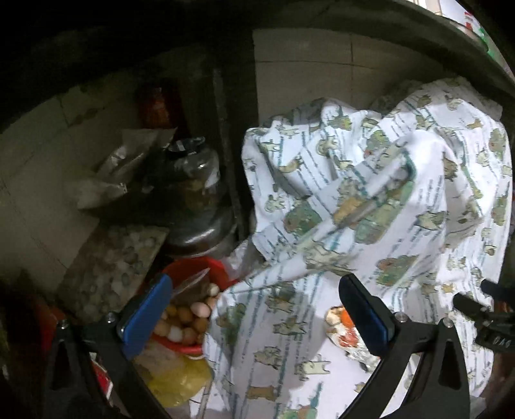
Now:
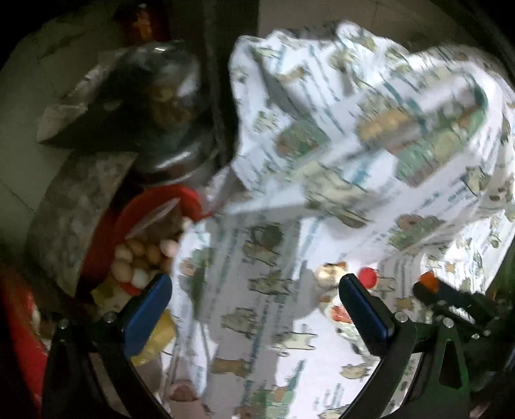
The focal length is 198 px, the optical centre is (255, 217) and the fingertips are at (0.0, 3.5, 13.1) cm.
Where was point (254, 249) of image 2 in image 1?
[275, 302]
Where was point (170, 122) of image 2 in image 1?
[199, 207]
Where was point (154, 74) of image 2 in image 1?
[185, 169]
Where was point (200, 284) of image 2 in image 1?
[234, 331]
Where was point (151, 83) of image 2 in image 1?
[183, 176]
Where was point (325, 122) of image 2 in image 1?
[316, 205]
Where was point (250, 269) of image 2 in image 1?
[273, 317]
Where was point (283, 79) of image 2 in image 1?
[284, 170]
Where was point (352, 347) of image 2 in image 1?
[360, 366]
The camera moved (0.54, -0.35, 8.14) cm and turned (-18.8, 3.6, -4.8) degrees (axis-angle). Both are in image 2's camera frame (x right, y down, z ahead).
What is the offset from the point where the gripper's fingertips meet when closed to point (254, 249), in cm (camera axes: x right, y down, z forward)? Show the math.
Same point in image 1: (275, 302)
Lens distortion: too large to triangulate
Depth: about 21.2 cm
Right of the camera = (x - centre x) * depth / focal length = (254 - 255) * 21.2 / 198 = -0.1 cm
Down from the camera = (y - centre y) * depth / focal length = (249 - 217) * 21.2 / 198 = 3.4 cm
From the fingertips = (right, down, depth) - fingertips = (-0.1, 3.4, 21.2) - (0.0, 3.5, 13.1) = (-0.1, -0.1, 8.1) cm
Is that point where the fingertips would close? no
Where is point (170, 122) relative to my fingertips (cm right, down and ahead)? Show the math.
Same point in image 1: (199, 207)
Lens distortion: too large to triangulate
Depth: about 25.0 cm
Right of the camera: about -12.7 cm
Down from the camera: about -14.1 cm
From the fingertips = (right, down, depth) - fingertips = (-12.7, -14.1, 25.0) - (0.0, 3.5, 13.1) = (-12.7, -17.6, 11.9) cm
Is that point where the fingertips would close? no
